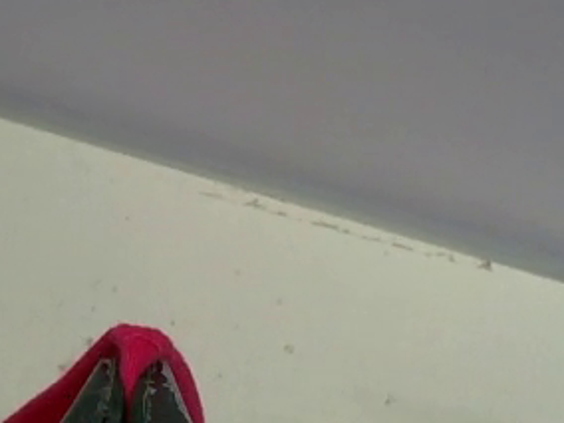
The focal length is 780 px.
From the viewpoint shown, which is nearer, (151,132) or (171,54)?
(171,54)

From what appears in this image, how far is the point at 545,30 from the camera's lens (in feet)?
2.045

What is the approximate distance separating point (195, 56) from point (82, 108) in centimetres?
12.7

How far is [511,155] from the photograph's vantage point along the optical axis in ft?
2.348

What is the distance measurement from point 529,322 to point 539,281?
57 mm

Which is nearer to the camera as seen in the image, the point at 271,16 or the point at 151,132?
the point at 271,16

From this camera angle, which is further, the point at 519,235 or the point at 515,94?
the point at 519,235

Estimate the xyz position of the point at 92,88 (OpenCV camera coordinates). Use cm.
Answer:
(-17.3, -11.2, 69.2)

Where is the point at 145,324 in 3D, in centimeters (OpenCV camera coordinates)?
(-10.8, 8.9, 60.2)

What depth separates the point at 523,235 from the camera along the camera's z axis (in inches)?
30.97

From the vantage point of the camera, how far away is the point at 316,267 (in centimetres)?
70.3

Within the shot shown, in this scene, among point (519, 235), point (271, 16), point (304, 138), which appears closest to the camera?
point (271, 16)

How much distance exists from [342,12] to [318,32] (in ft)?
0.085

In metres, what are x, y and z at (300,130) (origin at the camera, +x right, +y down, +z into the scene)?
(0.015, -0.073, 0.710)

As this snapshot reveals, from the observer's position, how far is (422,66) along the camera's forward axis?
0.652 metres

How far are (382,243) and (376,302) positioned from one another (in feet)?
0.233

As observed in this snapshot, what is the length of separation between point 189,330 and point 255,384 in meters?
0.067

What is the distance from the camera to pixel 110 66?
0.673 m

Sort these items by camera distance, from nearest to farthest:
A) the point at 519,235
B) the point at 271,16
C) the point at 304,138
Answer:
the point at 271,16 < the point at 304,138 < the point at 519,235

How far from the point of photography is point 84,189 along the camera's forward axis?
0.674 metres

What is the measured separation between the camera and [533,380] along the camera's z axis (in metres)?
0.699

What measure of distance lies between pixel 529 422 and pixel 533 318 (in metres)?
0.112

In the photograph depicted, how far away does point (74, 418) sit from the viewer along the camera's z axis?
109 mm
